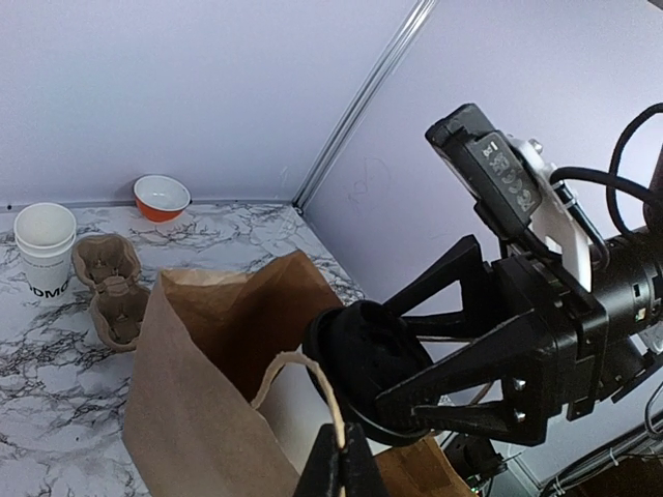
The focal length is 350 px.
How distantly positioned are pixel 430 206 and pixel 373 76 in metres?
0.366

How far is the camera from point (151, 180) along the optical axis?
0.636m

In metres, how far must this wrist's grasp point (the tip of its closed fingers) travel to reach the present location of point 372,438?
0.062

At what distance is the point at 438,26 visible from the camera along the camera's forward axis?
69.8 cm

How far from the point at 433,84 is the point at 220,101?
47.9 centimetres

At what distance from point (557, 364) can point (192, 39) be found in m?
0.662

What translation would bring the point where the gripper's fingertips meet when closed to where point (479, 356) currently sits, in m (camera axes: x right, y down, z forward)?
(0.054, -0.014, 0.031)

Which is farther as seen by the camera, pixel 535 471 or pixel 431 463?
pixel 535 471

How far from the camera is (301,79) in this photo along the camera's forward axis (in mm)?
710

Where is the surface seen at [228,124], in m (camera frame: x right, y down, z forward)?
(-0.233, -0.277, 0.685)

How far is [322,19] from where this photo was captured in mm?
614

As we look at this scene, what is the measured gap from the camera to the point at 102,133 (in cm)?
50.9

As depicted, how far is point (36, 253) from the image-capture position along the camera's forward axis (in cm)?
32.1

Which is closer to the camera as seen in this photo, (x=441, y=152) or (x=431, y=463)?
(x=441, y=152)

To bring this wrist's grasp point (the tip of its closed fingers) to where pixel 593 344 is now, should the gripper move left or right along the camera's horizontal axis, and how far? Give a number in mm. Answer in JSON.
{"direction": "right", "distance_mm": 99}

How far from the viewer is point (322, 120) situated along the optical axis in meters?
0.845

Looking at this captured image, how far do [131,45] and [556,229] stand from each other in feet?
2.050

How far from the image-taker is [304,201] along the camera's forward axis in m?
1.008

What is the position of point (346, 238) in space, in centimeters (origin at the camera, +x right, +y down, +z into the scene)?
(2.2, -4.4, 93.4)

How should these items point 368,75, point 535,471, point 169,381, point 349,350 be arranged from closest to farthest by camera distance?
point 349,350 < point 169,381 < point 535,471 < point 368,75

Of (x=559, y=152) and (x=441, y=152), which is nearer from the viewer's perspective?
(x=441, y=152)

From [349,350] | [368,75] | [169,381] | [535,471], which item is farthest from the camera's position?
[368,75]

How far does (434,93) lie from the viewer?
2.404 ft

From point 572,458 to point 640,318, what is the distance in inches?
27.82

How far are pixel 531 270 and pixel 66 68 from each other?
649 millimetres

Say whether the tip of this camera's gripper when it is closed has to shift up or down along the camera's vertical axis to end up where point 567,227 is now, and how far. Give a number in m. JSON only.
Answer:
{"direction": "up", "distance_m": 0.065}

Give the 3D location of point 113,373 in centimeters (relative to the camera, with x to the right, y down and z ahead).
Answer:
(-30.1, 15.8, 38.5)
